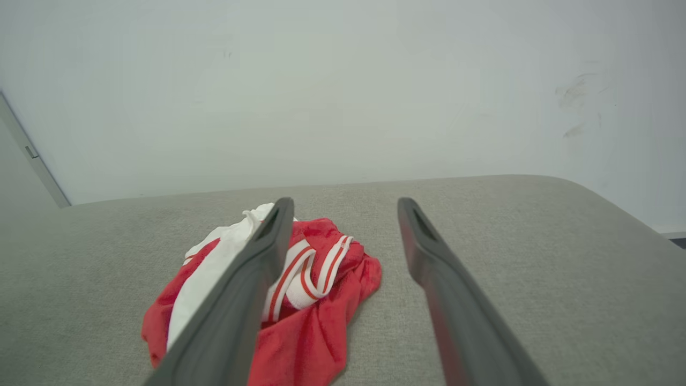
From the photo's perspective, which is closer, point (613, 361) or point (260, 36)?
point (613, 361)

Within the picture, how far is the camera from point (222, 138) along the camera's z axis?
2.126 ft

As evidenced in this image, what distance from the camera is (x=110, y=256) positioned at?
13.42 inches

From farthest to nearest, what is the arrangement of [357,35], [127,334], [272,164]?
[272,164] → [357,35] → [127,334]

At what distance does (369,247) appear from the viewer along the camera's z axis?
0.304 meters

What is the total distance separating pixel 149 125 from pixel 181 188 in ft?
0.595

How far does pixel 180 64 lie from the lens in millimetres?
580

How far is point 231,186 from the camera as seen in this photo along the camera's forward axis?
0.703 m

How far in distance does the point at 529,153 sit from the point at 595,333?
1.653 ft

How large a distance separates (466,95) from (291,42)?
1.270ft

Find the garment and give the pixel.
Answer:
(315, 300)

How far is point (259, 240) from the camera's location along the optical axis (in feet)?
0.279

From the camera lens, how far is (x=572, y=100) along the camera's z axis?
0.544m

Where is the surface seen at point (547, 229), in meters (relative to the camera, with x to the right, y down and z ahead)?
(0.248, 0.047, 0.310)

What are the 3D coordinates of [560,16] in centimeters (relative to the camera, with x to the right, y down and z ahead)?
(42.2, -33.6, 48.3)

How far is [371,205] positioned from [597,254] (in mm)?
266

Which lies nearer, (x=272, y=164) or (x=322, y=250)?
(x=322, y=250)

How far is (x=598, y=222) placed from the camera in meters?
0.317
